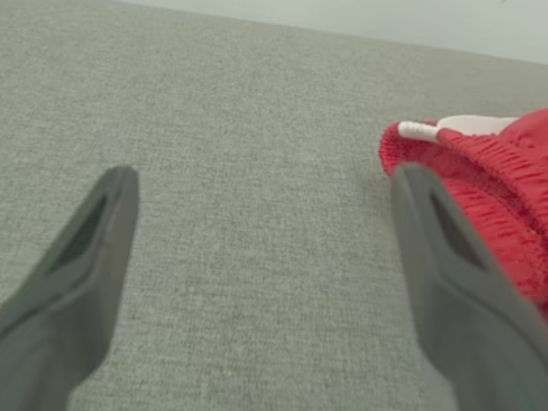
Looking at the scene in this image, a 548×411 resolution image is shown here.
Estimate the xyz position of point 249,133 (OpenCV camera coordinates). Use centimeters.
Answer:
(-1.1, -3.5, 30.5)

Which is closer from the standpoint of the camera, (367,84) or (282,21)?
(367,84)

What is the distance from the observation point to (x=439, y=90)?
0.379 m

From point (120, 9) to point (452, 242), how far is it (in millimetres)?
381

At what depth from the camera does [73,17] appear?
39.5 centimetres

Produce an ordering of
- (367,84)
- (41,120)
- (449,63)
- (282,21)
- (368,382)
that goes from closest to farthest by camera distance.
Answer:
1. (368,382)
2. (41,120)
3. (367,84)
4. (449,63)
5. (282,21)

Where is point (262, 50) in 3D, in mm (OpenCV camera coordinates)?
(-7, -98, 391)

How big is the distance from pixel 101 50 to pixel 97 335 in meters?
0.302

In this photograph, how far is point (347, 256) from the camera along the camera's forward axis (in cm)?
24.9

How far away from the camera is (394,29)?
619 mm

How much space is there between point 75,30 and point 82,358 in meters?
0.337

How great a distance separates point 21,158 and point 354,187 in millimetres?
146

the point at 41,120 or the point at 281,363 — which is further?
the point at 41,120

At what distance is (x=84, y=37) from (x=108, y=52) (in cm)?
2.8

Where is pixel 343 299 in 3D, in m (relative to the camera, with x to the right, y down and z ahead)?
(0.026, 0.034, 0.233)

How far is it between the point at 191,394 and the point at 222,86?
18.8cm

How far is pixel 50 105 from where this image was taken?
0.302 m

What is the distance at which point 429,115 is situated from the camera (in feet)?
1.139

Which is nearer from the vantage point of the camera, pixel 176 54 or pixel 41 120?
pixel 41 120

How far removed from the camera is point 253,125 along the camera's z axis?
312 millimetres

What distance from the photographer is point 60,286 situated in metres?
0.081

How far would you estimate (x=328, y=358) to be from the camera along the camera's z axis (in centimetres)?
21.4

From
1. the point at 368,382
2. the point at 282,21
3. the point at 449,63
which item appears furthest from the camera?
the point at 282,21
